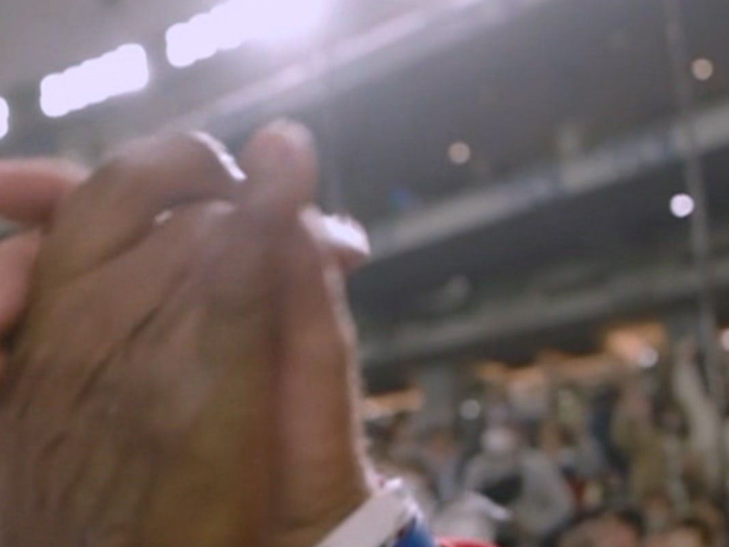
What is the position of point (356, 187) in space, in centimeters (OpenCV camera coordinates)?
(-12, -105, 1670)

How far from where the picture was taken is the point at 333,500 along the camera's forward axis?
828 millimetres

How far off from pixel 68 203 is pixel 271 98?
14090 mm

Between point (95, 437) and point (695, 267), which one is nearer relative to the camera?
point (95, 437)

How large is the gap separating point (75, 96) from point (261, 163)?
15.5 m

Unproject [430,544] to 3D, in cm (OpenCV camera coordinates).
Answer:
(4, 18, 87)

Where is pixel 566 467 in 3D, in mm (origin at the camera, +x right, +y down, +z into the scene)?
(1300, 1278, 8994)

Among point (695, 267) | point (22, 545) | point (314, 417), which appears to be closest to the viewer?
point (22, 545)

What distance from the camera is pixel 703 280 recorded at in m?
7.24

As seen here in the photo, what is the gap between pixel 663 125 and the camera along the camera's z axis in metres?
13.1

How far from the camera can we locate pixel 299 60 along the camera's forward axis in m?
15.3

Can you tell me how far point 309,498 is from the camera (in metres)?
0.82

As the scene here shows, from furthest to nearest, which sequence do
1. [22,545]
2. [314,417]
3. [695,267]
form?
[695,267] → [314,417] → [22,545]

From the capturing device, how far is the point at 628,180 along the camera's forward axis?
1318 centimetres

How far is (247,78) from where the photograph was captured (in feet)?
50.7

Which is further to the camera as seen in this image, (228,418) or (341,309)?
(341,309)

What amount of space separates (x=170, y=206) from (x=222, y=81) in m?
15.0

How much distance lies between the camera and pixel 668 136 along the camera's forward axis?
12822 millimetres

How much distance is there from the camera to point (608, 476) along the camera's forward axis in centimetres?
863

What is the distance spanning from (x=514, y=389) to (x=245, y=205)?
455 inches

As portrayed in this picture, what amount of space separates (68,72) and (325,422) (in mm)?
15280

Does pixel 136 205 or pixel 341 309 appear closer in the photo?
pixel 136 205

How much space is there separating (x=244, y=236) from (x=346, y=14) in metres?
14.2
